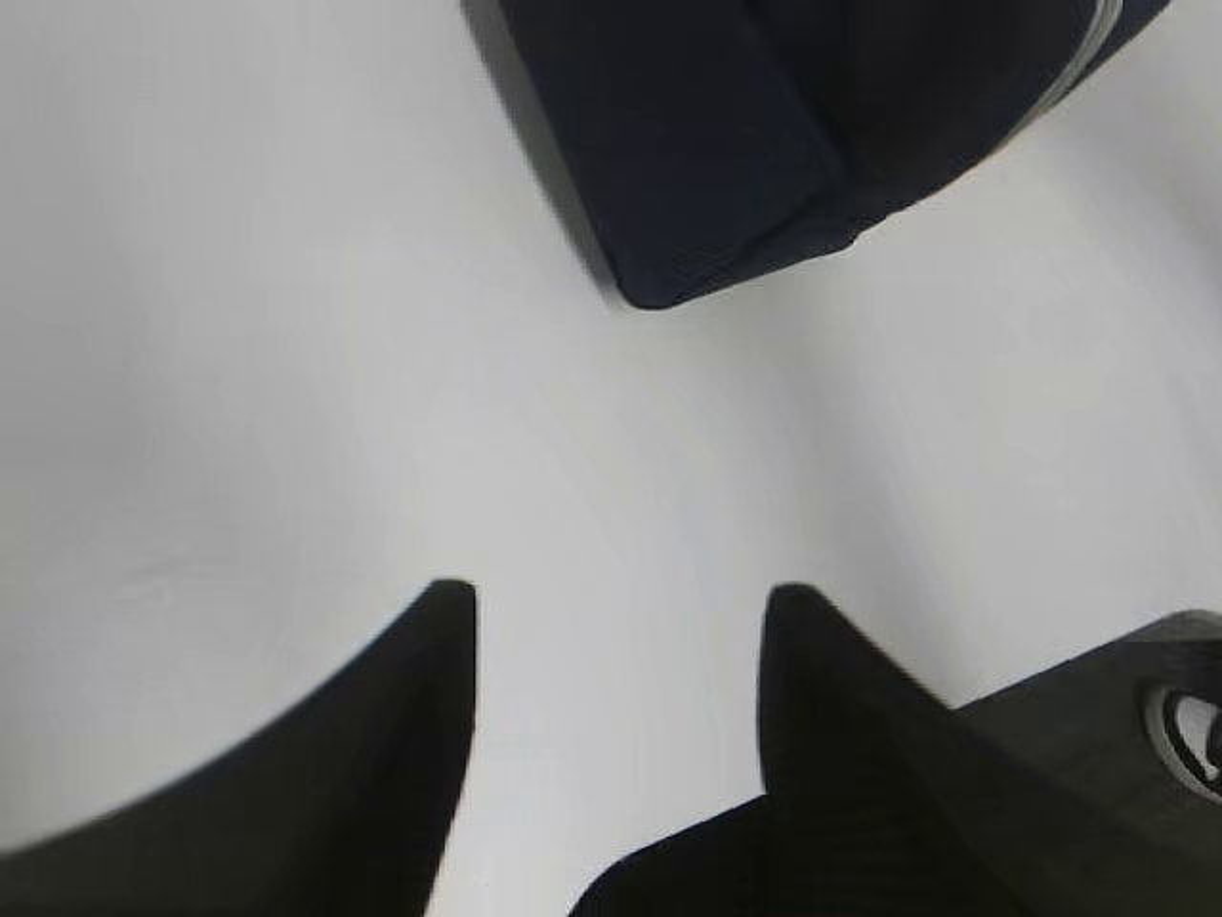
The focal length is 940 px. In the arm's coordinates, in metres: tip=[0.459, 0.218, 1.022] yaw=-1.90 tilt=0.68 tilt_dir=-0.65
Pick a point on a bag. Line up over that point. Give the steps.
Bag: at (745, 151)
Going straight down, the gripper lands at: (447, 684)
Offset right in the picture ~ 0.092 m
Offset up in the picture ~ 0.195 m
Picture right, in the arm's axes = (cos(yaw), sin(yaw)) = (cos(-1.90), sin(-1.90)) = (-0.323, -0.946)
Picture up, in the arm's axes = (-sin(yaw), cos(yaw)) = (0.946, -0.323)
Move = offset right * picture right + offset up * picture up = 0.092 * (-0.323, -0.946) + 0.195 * (0.946, -0.323) = (0.155, -0.150) m
Target = tip + move = (0.459, 0.218) + (0.155, -0.150) = (0.614, 0.068) m
Distance to move = sqrt(0.155**2 + (-0.150)**2) = 0.216 m
Lined up already (within 0.02 m)? 0.216 >= 0.02, so no
